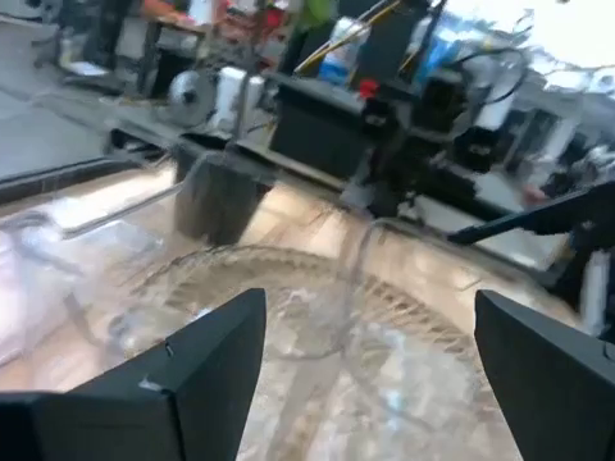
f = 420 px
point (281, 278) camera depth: 35.5 centimeters
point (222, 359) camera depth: 7.5 centimeters
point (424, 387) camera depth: 29.7 centimeters
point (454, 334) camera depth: 36.8 centimeters
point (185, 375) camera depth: 6.3 centimeters
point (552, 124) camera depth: 194.8 centimeters
